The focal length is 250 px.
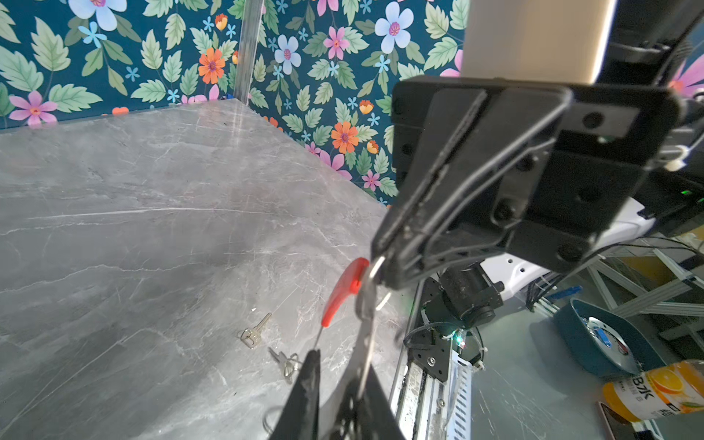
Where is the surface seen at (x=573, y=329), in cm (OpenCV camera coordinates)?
(55.8, 23.5, 57.8)

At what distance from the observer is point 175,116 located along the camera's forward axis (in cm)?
58.3

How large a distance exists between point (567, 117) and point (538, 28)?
35mm

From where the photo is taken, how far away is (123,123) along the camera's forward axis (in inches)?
19.72

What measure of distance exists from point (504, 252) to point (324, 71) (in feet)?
2.293

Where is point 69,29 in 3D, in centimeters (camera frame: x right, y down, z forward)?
(-45.1, -30.5, 41.2)

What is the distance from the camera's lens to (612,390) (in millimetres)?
517

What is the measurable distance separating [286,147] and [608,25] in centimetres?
66.0

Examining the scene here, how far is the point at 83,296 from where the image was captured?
0.953ft

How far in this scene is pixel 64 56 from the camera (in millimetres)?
423

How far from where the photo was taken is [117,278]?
317mm

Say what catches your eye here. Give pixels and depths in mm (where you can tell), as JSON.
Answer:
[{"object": "keyring", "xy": [252, 337]}, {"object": "table", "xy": [114, 228], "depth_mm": 356}]

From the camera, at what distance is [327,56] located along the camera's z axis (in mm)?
652

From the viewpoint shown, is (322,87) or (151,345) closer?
(151,345)

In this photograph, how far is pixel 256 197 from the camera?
513 millimetres

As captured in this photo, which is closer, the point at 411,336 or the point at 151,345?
the point at 151,345

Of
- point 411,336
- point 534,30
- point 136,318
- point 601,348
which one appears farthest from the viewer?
point 601,348

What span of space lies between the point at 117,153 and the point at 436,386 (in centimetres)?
66.9
